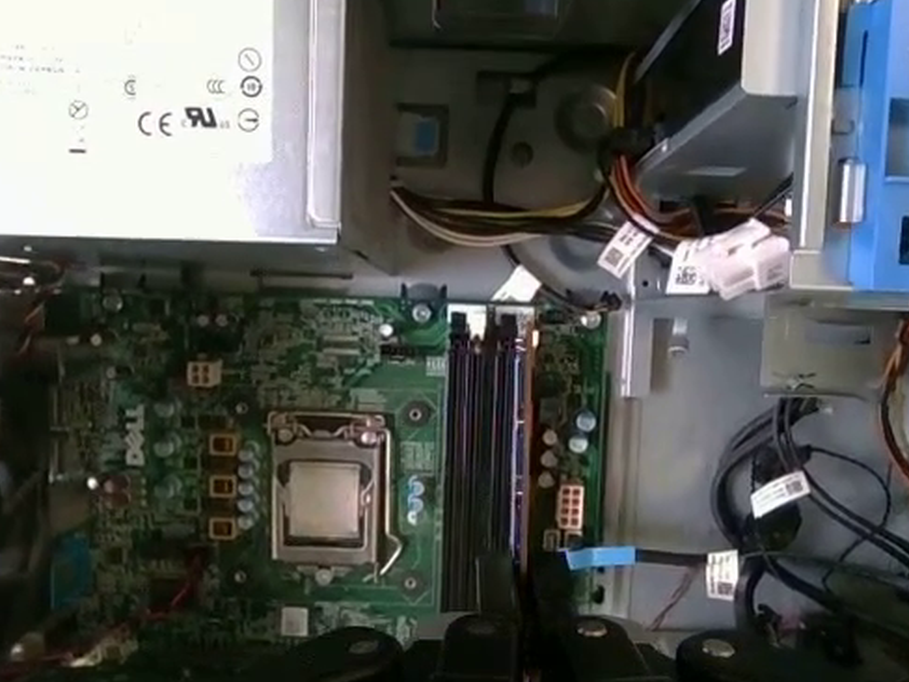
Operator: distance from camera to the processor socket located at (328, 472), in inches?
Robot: 12.4
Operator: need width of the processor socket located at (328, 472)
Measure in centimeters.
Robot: 4.9
